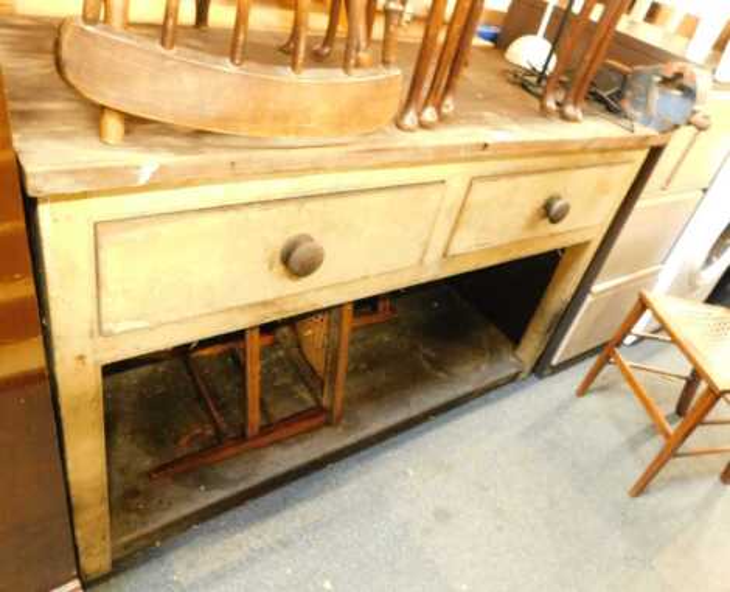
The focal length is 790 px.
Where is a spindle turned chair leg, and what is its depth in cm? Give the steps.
Position in the image: (676, 440)
Opposite edges: (631, 496), (713, 392)
Size in pixels = √((713 − 631)² + (496 − 392)²) = 132 px
True size ≈ 35.1 cm
Depth = focal length × true size ÷ size in pixels = 790 × 35.1 ÷ 132 = 210.1 cm
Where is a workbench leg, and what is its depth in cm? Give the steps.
Position in the image: (78, 372)
Opposite edges: (62, 201), (97, 574)
Size in pixels = √((97 − 62)² + (574 − 201)²) = 375 px
True size ≈ 64.4 cm
Depth = focal length × true size ÷ size in pixels = 790 × 64.4 ÷ 375 = 135.7 cm
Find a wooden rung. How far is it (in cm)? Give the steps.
Position in the image: (643, 396)
Opposite edges: (612, 350), (670, 437)
Size in pixels = √((670 − 612)² + (437 − 350)²) = 105 px
True size ≈ 29.6 cm
Depth = focal length × true size ÷ size in pixels = 790 × 29.6 ÷ 105 = 222.7 cm
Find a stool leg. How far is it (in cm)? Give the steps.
Position in the image: (337, 361)
Opposite edges: (331, 423), (342, 305)
Size in pixels = √((342 − 331)² + (423 − 305)²) = 119 px
True size ≈ 31.0 cm
Depth = focal length × true size ÷ size in pixels = 790 × 31.0 ÷ 119 = 205.8 cm
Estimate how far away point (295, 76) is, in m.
1.27
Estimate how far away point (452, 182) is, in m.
1.66
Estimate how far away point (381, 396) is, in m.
2.26
